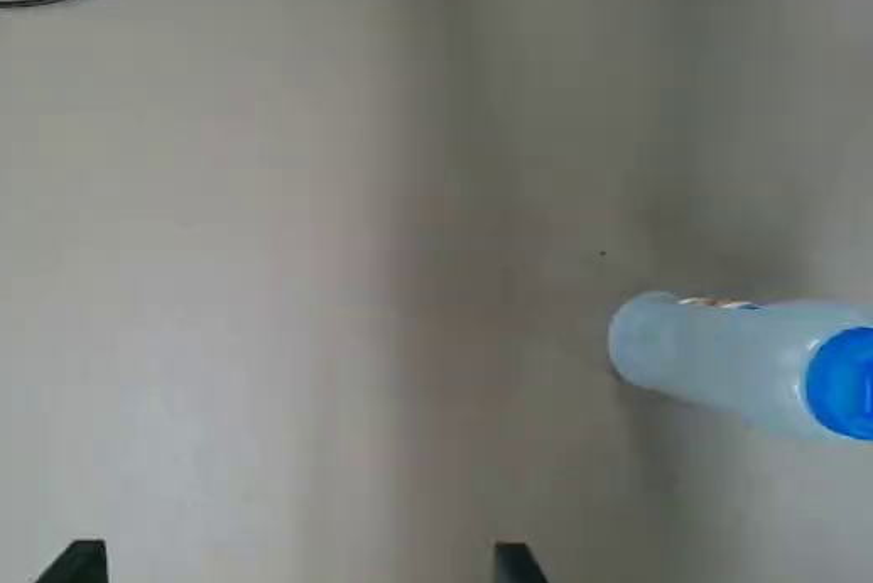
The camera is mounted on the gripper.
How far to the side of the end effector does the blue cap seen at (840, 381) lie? I'd say 27.5 centimeters right.
